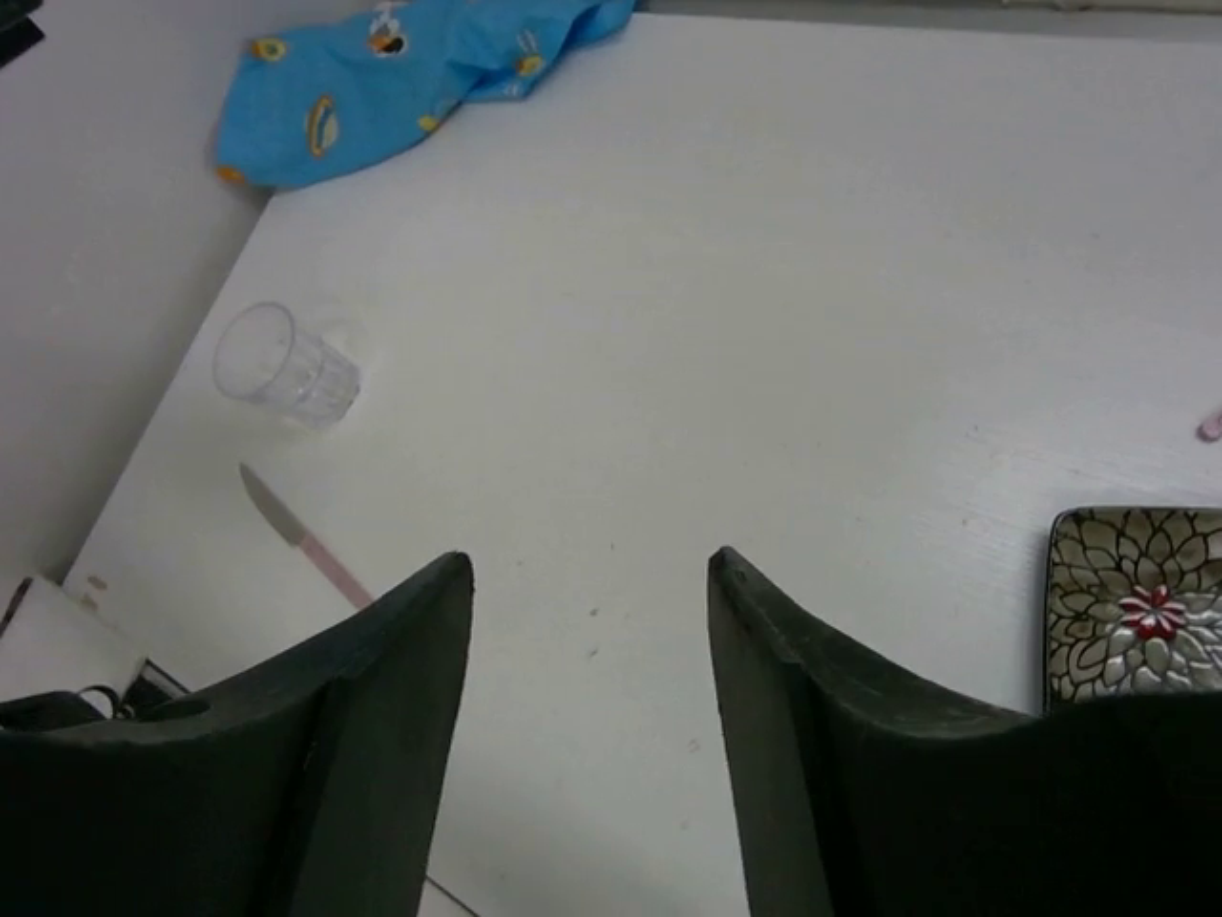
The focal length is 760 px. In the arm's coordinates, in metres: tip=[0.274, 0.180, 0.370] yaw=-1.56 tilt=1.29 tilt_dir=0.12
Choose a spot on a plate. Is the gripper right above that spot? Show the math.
Plate: at (1135, 574)
Where the gripper would land: (824, 701)
Error right in the picture: about 0.170 m
Error up in the picture: about 0.055 m
Picture right, in the arm's axes = (cos(yaw), sin(yaw)) = (cos(-1.56), sin(-1.56)) = (0.011, -1.000)
Picture up, in the arm's axes = (-sin(yaw), cos(yaw)) = (1.000, 0.011)
Move = error right * picture right + error up * picture up = 0.170 * (0.011, -1.000) + 0.055 * (1.000, 0.011) = (0.057, -0.169) m
Goal = tip + move = (0.274, 0.180) + (0.057, -0.169) = (0.331, 0.011) m
Length of the move = sqrt(0.057^2 + (-0.169)^2) = 0.178 m
Lined up (within 0.02 m)? 0.178 >= 0.02, so no
